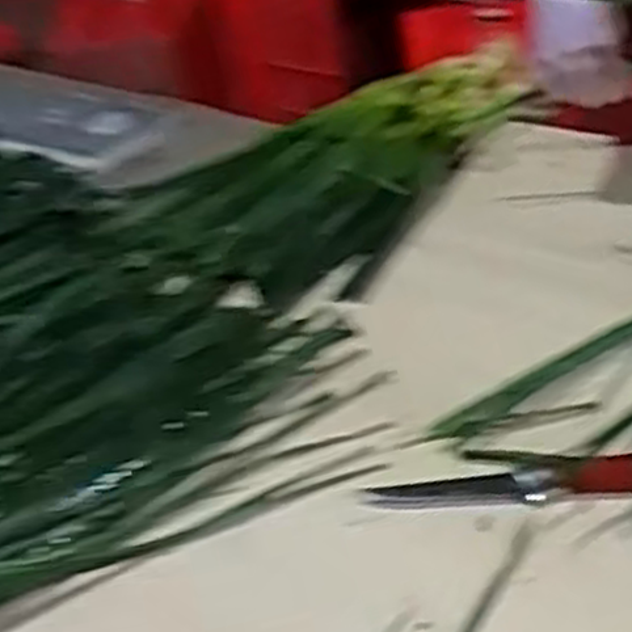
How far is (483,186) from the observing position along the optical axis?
1.200 meters

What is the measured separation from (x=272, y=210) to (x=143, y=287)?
179mm

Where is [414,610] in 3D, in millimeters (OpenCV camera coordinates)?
(66, 196, 666)

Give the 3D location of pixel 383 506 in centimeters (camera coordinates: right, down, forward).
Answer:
(5.1, 14.4, 75.7)

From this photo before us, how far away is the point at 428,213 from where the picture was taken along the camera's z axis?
1127mm

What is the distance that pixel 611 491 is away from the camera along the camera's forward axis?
0.727m

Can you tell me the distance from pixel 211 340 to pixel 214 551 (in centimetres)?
22.4

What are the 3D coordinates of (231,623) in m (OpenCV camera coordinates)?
(-0.057, 0.206, 0.678)

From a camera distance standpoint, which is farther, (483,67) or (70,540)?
(483,67)

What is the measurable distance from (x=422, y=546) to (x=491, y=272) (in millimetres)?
382

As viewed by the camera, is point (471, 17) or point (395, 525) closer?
point (395, 525)

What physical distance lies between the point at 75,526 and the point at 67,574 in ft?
0.114

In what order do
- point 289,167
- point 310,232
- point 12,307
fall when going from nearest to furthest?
point 12,307, point 310,232, point 289,167

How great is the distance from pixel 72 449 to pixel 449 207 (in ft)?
1.738

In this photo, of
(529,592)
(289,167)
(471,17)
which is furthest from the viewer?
(471,17)

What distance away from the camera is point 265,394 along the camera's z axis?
34.68 inches

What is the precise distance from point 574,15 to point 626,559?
582mm

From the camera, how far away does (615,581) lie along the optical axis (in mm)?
659

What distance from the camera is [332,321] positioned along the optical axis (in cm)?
94.3

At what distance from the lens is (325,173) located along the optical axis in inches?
45.01

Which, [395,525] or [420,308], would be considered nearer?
[395,525]

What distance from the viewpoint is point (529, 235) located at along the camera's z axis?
1088mm

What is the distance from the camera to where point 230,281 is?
3.351ft
